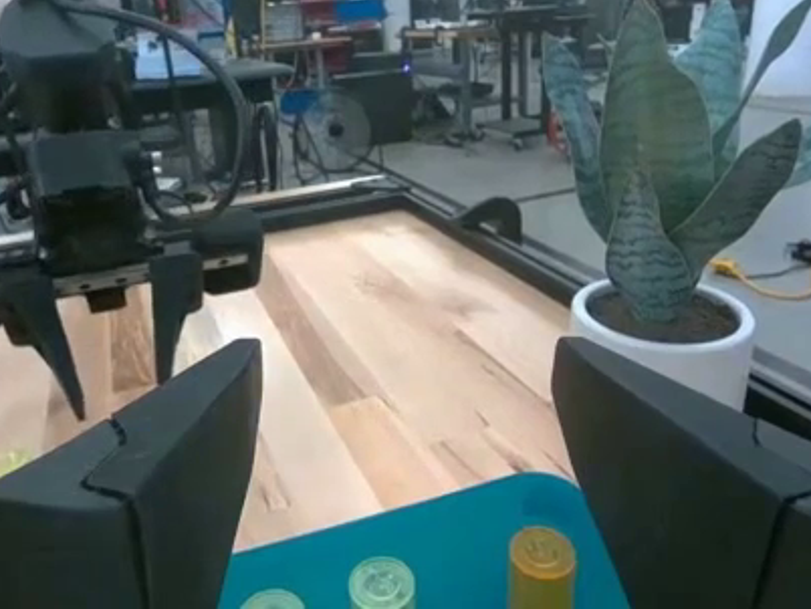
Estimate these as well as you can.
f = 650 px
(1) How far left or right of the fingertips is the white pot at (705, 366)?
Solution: Right: 17.1 centimetres
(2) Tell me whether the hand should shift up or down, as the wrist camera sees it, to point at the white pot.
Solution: Down
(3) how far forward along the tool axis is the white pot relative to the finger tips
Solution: 19.2 centimetres
